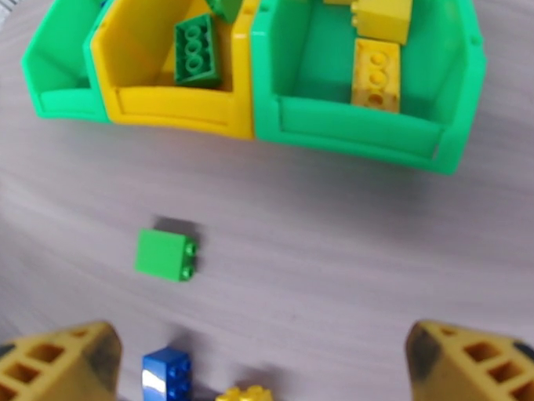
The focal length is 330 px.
Which lateral direction in the image, right or left, should the yellow bin at pixel column 133, row 49 be shifted to align with the gripper?
Answer: right
Which way sideways should the yellow brick at pixel column 377, row 59 move so that it sits halfway across the photo horizontally?
Answer: left
Quick check: is the small green lego at pixel column 166, row 254 left or right of the hand in the frame?
Answer: left
Which sideways direction should the gripper take to stay clear of the green brick at pixel column 198, row 69?
Answer: right
quick one: in the image, would the green brick at pixel column 198, row 69 go down or up to get to the small green lego at pixel column 166, row 254?
Answer: down
quick one: in the image, would the small green lego at pixel column 166, row 254 go down or up to get to the yellow brick at pixel column 377, row 59?
Answer: up
